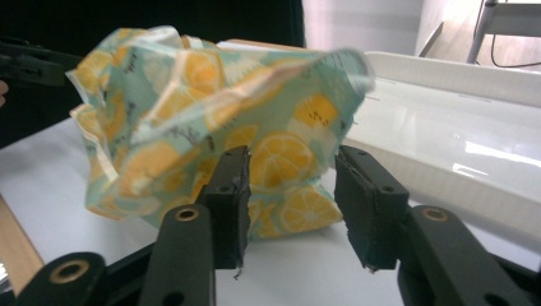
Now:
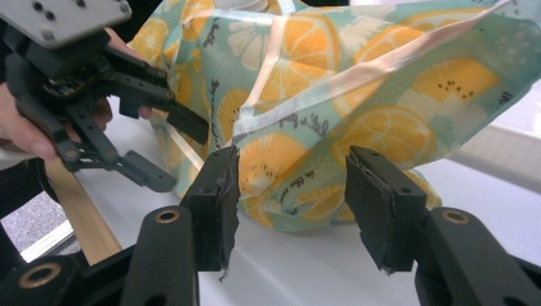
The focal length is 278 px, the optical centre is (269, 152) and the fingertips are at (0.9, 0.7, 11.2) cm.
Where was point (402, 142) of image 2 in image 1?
[290, 162]
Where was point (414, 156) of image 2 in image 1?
[299, 174]
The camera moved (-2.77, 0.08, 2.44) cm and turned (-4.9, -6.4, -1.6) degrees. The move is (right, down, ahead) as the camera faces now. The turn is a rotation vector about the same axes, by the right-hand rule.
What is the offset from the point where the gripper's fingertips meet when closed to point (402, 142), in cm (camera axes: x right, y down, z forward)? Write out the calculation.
In image 1: (290, 162)
Lens distortion: small
Without the rotation = (290, 162) rotated by (4.9, 6.4, 1.6) degrees = (322, 139)
Disparity in x = 322 - 402 = -80 px
Pixels from centre = 322 - 269 = 53 px
Depth = (focal length * move right - pixels from centre * move ahead) / disparity = (278 * (-2.77) - 53 * 2.44) / (-80) = (-770.06 - 129.32) / (-80) = -899.38 / (-80) = 11.2 cm
Right of the camera = (x - centre x) * depth / focal length = (402 - 269) * 11.2 / 278 = 5.4 cm
Down from the camera = (y - centre y) * depth / focal length = (142 - 152) * 11.2 / 278 = -0.4 cm
From the fingertips = (right, down, depth) - fingertips = (5.4, -0.4, 11.2) - (0.9, 0.7, 11.2) = (4.5, -1.1, 0.0) cm
Between the fingers? maybe
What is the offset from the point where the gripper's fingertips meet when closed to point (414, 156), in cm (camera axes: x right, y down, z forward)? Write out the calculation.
In image 1: (299, 174)
Lens distortion: small
Without the rotation = (299, 174) rotated by (4.9, 6.4, 1.6) degrees = (330, 152)
Disparity in x = 330 - 414 = -84 px
Pixels from centre = 330 - 269 = 61 px
Depth = (focal length * move right - pixels from centre * move ahead) / disparity = (278 * (-2.77) - 61 * 2.44) / (-84) = (-770.06 - 148.84) / (-84) = -918.9 / (-84) = 10.9 cm
Right of the camera = (x - centre x) * depth / focal length = (414 - 269) * 10.9 / 278 = 5.7 cm
Down from the camera = (y - centre y) * depth / focal length = (156 - 152) * 10.9 / 278 = 0.2 cm
From the fingertips = (right, down, depth) - fingertips = (5.7, 0.2, 10.9) - (0.9, 0.7, 11.2) = (4.8, -0.5, -0.3) cm
Between the fingers? maybe
